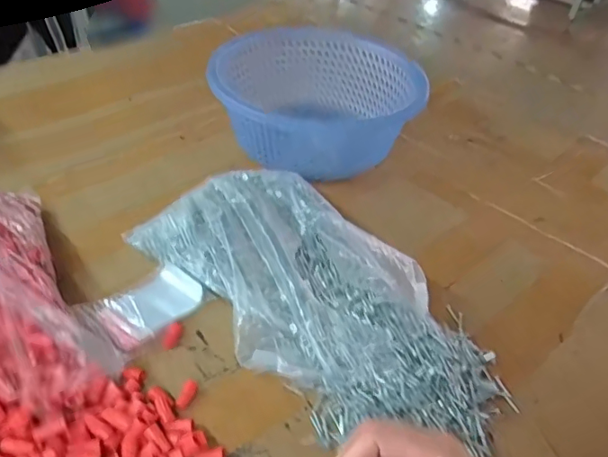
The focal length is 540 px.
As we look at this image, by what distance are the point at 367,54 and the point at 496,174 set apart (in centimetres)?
25.3

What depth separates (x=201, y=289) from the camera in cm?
51.6

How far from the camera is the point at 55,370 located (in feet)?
1.325

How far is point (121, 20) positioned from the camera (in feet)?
7.294

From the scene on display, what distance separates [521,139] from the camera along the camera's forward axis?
2.528 feet

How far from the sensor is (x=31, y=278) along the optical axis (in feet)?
1.490

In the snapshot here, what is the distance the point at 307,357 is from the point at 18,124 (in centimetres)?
54.6

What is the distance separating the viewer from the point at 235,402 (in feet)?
1.441

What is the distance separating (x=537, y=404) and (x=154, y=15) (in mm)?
2221

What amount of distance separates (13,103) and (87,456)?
22.75 inches

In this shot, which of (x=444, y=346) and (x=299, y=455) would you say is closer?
(x=299, y=455)

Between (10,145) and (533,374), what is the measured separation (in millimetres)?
686

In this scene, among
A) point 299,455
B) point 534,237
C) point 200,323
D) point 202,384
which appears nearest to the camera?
point 299,455

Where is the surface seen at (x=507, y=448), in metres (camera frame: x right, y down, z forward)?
(0.159, 0.172, 0.423)

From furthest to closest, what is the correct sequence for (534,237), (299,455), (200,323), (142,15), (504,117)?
(142,15) → (504,117) → (534,237) → (200,323) → (299,455)

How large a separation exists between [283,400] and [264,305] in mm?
84

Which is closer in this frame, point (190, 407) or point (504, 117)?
point (190, 407)

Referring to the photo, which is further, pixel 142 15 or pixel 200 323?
pixel 142 15

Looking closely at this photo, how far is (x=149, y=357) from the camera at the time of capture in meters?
0.462

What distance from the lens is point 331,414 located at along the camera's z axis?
430 millimetres

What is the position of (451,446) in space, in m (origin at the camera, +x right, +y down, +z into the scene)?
(0.081, 0.120, 0.297)

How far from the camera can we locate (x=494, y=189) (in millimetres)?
689

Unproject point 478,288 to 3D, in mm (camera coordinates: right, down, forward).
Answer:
(177, 60, 547)
